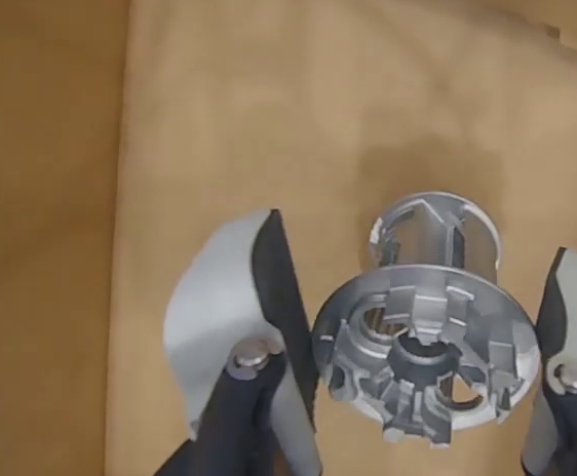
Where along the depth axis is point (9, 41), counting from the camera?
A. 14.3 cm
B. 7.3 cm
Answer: A
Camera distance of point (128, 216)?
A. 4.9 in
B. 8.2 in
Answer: B
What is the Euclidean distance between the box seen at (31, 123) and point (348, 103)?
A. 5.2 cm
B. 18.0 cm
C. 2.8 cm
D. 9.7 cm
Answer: D
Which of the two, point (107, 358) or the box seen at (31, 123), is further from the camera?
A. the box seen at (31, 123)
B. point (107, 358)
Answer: B
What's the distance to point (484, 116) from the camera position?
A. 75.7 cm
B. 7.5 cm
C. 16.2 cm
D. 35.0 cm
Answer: C
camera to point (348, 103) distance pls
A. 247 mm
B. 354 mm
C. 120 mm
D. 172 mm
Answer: D
